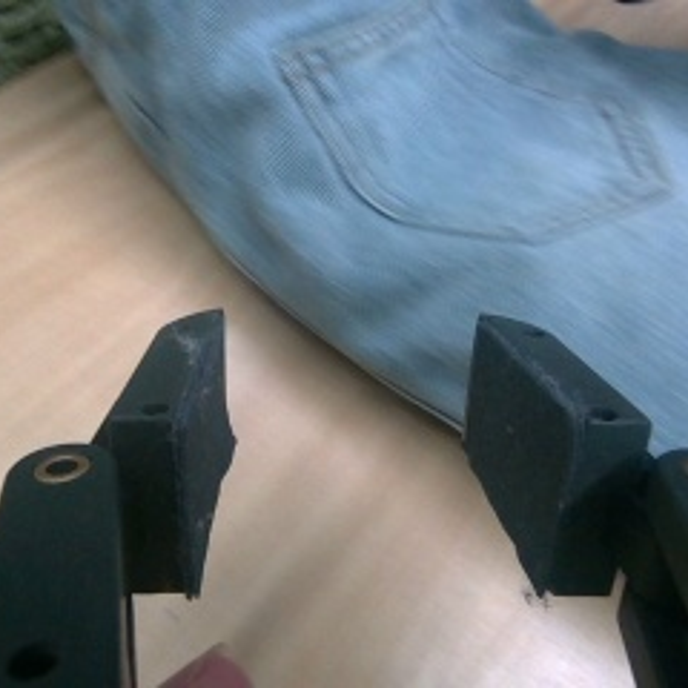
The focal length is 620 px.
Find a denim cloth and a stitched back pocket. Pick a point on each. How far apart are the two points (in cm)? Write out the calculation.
Denim cloth: at (442, 164), depth ≈ 18.0 cm
Stitched back pocket: at (491, 156), depth ≈ 18.3 cm
Gap in the image plane ≈ 1.6 cm
Depth gap = 18.3 - 18.0 = 0.3 cm
Straight-line distance = √(gap in the image plane² + depth gap²) = √(1.6² + 0.3²) = 1.6 cm
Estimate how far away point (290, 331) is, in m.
0.186
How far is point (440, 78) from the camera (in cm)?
20.3
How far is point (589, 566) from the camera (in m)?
0.079
